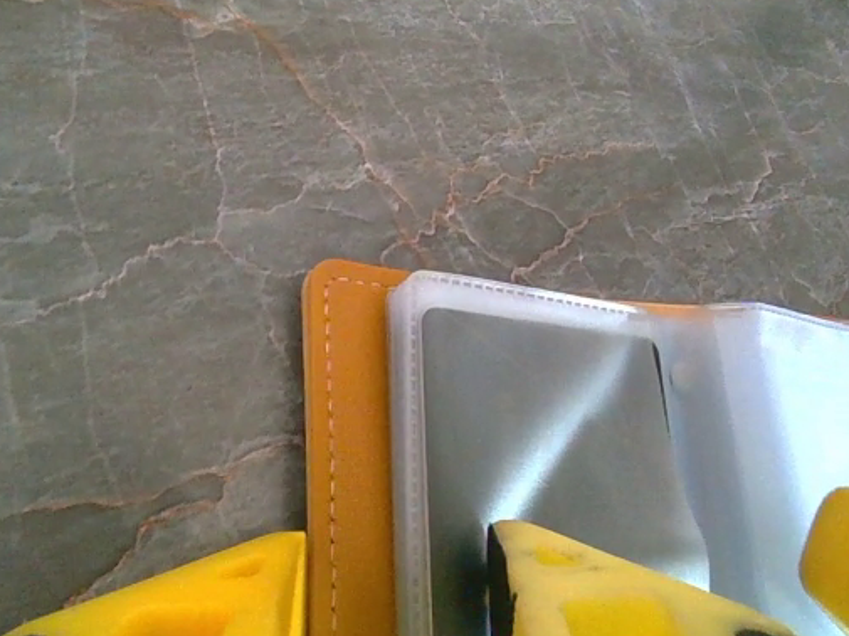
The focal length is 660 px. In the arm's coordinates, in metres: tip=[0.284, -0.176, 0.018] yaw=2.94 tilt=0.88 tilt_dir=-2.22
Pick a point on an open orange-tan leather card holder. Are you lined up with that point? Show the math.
Open orange-tan leather card holder: at (342, 468)
Going straight down, the gripper lands at: (396, 560)
Error right in the picture ≈ -0.009 m
Error up in the picture ≈ 0.013 m
Picture right, in the arm's axes = (cos(yaw), sin(yaw)) = (cos(2.94), sin(2.94)) = (-0.980, 0.200)
Picture up, in the arm's axes = (-sin(yaw), cos(yaw)) = (-0.200, -0.980)
Move = error right × picture right + error up × picture up = -0.009 × (-0.980, 0.200) + 0.013 × (-0.200, -0.980) = (0.006, -0.015) m
Target = tip + move = (0.284, -0.176) + (0.006, -0.015) = (0.290, -0.191) m
Distance to move = √(0.006² + (-0.015)²) = 0.016 m
Lined up (within 0.02 m)? 0.016 < 0.02, so yes
